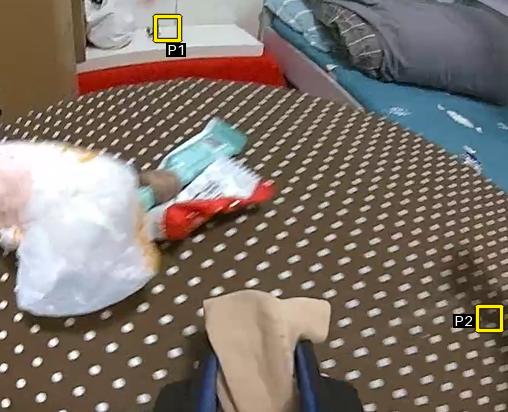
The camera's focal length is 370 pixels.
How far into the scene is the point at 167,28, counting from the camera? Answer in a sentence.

I'd estimate 54.4 inches.

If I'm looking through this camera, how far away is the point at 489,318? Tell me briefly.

Looks like 6.9 inches.

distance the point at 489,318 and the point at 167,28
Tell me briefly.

60.1 inches or so.

